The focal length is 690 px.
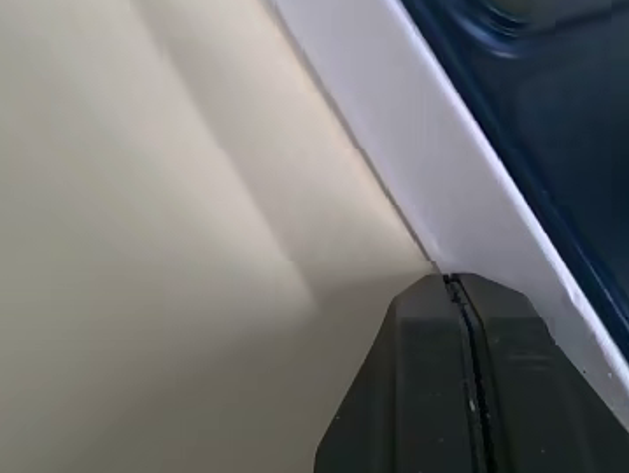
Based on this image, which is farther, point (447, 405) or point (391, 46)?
point (391, 46)

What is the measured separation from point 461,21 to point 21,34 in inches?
2.26

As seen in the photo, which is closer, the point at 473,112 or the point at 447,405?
the point at 447,405

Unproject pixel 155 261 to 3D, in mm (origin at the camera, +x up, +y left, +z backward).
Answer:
(-3, 20, -88)

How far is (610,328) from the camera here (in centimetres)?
8.8

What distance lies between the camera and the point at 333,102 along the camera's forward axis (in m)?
0.108

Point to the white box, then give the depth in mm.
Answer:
(353, 76), 100 mm

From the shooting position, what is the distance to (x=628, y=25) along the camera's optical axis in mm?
115

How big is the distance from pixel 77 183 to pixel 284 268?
0.094 ft

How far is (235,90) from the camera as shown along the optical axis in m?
0.104

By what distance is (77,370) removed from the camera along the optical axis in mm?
80

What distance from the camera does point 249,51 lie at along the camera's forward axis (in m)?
0.108

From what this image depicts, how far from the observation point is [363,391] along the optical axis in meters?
0.070

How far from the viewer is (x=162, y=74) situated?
3.88 inches

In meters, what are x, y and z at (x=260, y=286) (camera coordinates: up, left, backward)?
(-0.007, 0.007, -0.094)

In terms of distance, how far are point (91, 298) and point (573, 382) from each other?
0.180 feet

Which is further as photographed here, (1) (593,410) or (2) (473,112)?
(2) (473,112)
